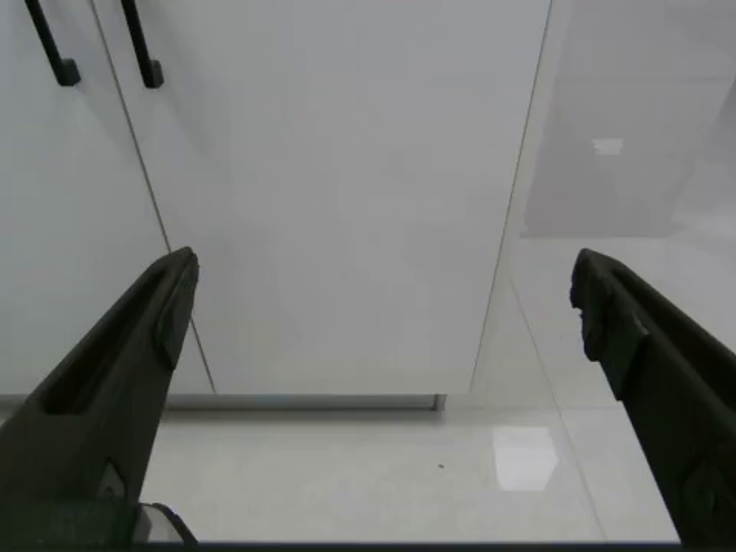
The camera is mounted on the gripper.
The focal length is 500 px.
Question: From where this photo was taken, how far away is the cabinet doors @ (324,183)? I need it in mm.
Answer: 511mm

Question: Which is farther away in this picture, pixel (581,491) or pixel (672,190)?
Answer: Pixel (672,190)

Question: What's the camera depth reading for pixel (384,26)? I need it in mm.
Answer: 415mm

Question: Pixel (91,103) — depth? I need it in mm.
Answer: 457mm

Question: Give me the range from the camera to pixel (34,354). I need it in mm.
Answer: 692mm

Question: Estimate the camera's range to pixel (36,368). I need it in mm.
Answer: 711mm

